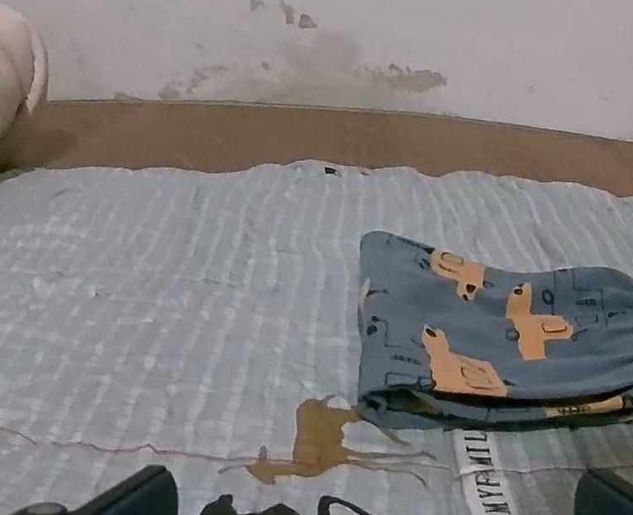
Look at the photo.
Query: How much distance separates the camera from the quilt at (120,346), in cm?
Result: 37.7
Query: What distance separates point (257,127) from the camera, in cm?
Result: 122.2
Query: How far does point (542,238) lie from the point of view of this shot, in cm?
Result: 56.4
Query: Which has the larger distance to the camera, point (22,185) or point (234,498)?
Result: point (22,185)
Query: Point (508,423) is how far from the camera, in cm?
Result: 30.5
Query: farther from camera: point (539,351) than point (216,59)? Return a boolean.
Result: False
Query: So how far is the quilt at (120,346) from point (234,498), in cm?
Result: 16.3
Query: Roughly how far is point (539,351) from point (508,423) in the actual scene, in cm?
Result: 5.7
